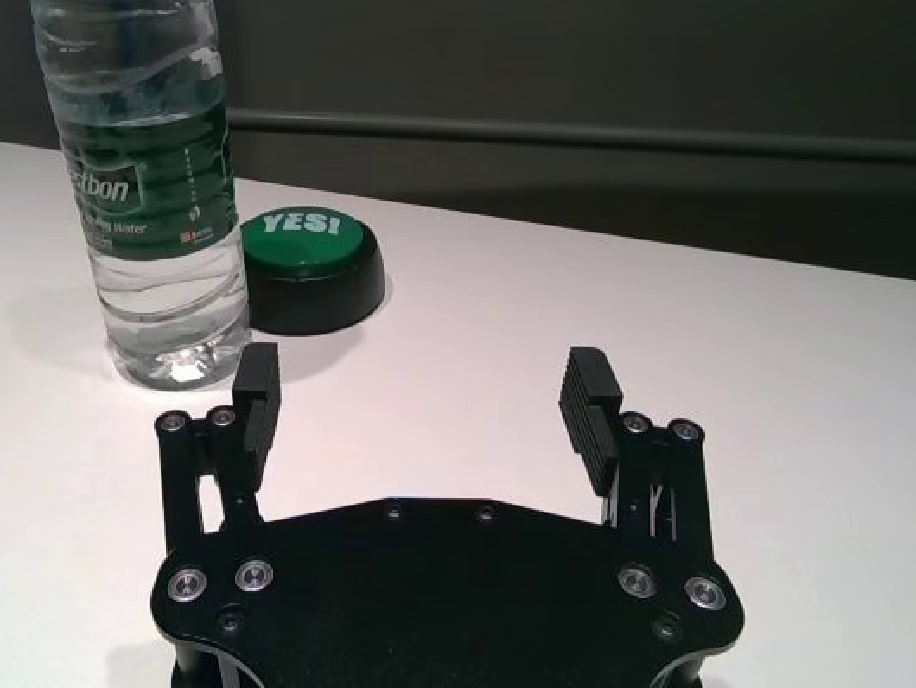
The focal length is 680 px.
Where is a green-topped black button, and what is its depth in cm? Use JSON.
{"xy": [313, 256], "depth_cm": 33.4}
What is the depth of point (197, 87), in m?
0.238
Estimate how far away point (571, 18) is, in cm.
79.4
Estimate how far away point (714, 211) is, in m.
0.884
